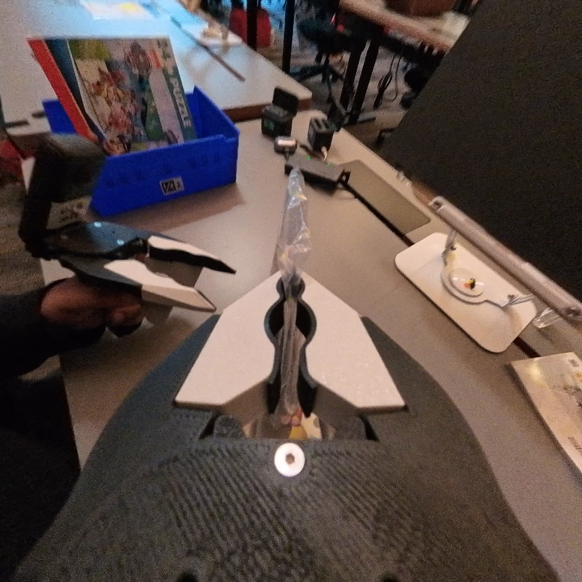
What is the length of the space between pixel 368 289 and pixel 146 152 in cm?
42.7

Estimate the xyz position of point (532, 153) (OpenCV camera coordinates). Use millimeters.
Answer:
(271, -154, 275)

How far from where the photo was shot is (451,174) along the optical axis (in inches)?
13.02

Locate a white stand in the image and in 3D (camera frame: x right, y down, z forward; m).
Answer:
(463, 289), at (0.303, -0.002, 0.431)

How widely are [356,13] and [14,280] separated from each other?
2.42 metres

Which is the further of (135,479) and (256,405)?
(256,405)

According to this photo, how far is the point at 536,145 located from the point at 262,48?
164.55 inches

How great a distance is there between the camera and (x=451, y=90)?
320 mm

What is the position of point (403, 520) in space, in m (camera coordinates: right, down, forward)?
(0.019, 0.040, 0.042)

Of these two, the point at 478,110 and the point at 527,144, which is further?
the point at 478,110

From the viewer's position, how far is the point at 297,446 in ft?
0.17

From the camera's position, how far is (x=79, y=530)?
4.3 cm

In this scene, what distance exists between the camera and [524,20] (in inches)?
10.46

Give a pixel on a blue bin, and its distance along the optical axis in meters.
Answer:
(163,163), 0.419 meters

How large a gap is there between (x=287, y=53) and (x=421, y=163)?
3209mm

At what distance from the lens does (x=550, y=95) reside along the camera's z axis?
0.26m

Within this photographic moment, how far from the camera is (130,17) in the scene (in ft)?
3.13

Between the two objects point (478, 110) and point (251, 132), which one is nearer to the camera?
point (478, 110)

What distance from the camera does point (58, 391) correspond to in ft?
1.18
